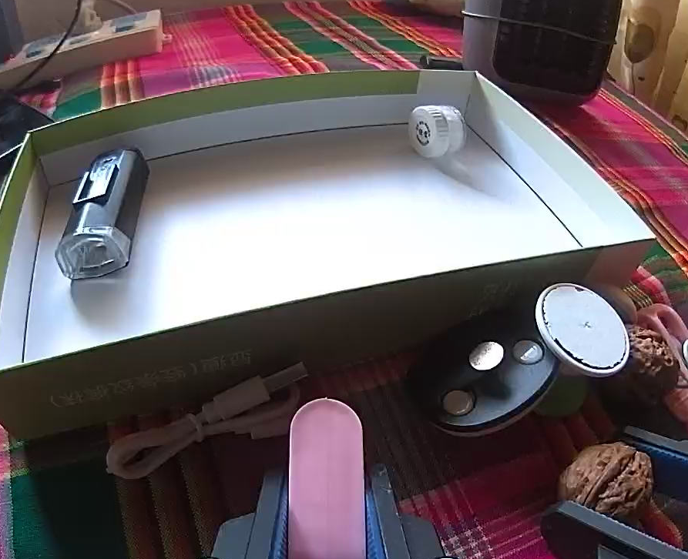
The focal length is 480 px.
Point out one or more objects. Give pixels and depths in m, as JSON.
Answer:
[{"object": "box", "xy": [248, 367], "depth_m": 0.129}, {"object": "pink case", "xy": [327, 498], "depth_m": 0.097}]

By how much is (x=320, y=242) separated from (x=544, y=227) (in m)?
0.11

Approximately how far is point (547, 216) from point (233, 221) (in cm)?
14.4

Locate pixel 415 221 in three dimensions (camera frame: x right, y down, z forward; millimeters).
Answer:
(30, -25, 200)

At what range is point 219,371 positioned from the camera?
12.6cm

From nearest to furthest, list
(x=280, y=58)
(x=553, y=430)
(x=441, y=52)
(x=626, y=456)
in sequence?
1. (x=626, y=456)
2. (x=553, y=430)
3. (x=280, y=58)
4. (x=441, y=52)

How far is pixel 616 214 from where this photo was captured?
17.8 centimetres

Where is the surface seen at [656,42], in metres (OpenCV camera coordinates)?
(0.345, -0.282, 0.398)

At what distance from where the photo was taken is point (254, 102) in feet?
0.73

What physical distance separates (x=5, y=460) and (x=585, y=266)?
20.5 cm

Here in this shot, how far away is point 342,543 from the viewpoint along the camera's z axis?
9.1cm

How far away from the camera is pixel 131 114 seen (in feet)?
0.66

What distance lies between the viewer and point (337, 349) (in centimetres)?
13.8

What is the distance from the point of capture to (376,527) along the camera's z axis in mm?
86

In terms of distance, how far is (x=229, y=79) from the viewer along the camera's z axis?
11.49 inches

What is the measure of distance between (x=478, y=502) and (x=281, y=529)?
63 millimetres

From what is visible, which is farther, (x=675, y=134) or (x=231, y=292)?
(x=675, y=134)

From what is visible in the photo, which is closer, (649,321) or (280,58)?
(649,321)
